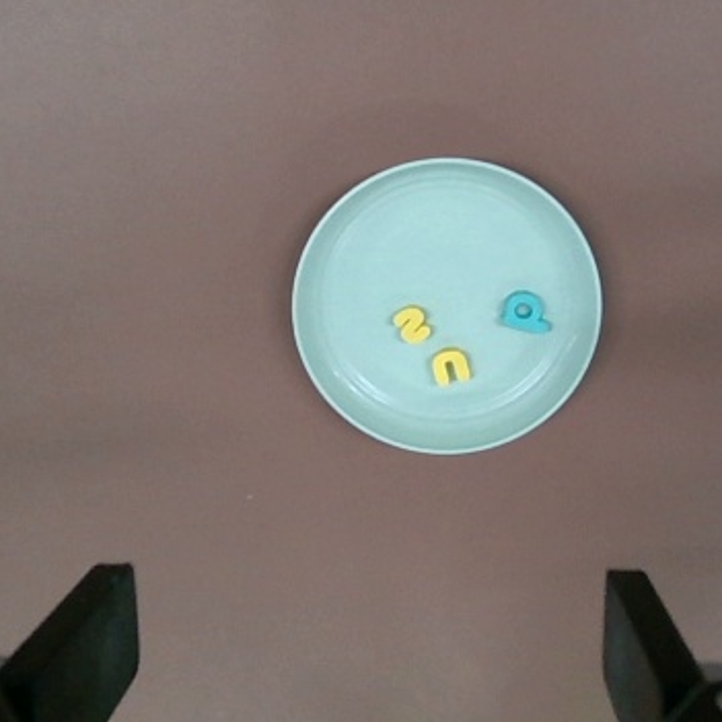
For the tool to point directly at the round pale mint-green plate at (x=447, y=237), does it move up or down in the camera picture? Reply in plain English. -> From the wrist cam's viewpoint, getting the tool on the round pale mint-green plate means going up.
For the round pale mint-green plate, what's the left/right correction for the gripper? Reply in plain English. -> To be in line with the round pale mint-green plate, the fingertips should slide 2.5 centimeters to the right.
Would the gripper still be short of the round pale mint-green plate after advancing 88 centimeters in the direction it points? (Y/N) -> N
